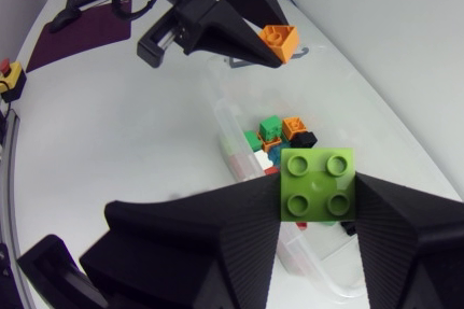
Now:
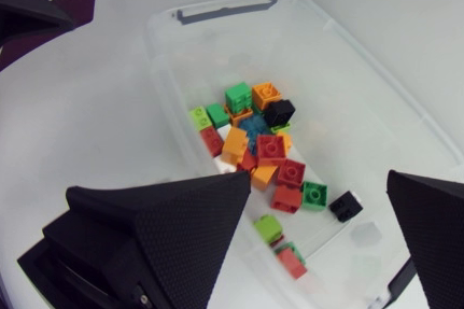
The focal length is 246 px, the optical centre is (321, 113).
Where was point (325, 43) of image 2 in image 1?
[346, 90]
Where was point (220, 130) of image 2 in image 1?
[254, 154]
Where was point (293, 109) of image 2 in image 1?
[315, 140]
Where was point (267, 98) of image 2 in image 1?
[295, 130]
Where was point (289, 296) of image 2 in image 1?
[313, 271]
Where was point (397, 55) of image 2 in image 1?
[408, 94]
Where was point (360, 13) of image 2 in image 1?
[376, 53]
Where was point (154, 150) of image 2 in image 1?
[193, 164]
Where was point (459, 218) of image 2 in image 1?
on the gripper
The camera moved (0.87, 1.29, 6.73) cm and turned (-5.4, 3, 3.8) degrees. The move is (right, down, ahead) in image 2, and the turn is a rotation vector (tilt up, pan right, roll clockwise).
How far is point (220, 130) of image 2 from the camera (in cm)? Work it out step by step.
In image 1: (254, 154)
Lens distortion: too large to triangulate
Estimated depth ≈ 28.5 cm
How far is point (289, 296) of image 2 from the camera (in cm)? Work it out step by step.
In image 1: (313, 271)
Lens distortion: too large to triangulate
Estimated depth ≈ 9.1 cm
